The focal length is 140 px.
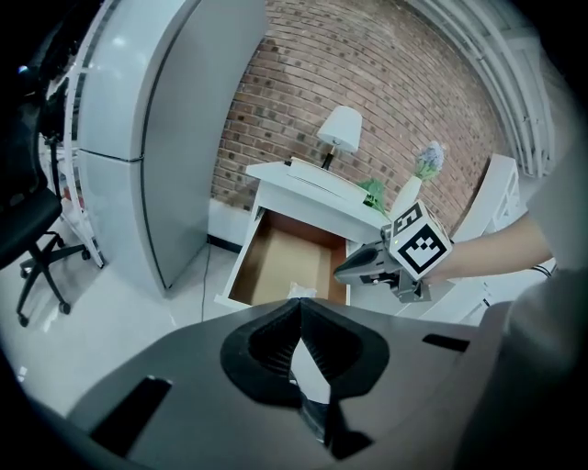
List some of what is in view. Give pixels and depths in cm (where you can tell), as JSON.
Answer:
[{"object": "drawer", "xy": [276, 262], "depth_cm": 42.9}, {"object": "grey cabinet", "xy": [174, 137]}]

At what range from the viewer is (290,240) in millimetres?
495

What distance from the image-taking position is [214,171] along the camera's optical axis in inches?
30.55

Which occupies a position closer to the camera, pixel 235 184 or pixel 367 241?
pixel 367 241

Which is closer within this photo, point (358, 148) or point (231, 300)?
point (231, 300)

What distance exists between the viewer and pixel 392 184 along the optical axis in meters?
0.823

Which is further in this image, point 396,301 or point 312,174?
point 396,301

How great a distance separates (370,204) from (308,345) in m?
0.509

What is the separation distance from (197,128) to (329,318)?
73.4 centimetres

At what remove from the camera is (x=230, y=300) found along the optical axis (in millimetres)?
206

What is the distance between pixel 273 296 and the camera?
36.9 cm

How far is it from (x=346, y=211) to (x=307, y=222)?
0.376 feet

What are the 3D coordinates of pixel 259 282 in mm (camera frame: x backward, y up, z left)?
(-378, -137, 104)

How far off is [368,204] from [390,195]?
583 mm

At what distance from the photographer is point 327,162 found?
654 millimetres

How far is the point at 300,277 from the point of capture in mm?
429

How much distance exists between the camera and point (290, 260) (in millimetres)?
451

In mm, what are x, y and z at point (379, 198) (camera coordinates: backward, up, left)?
(-467, 134, -315)
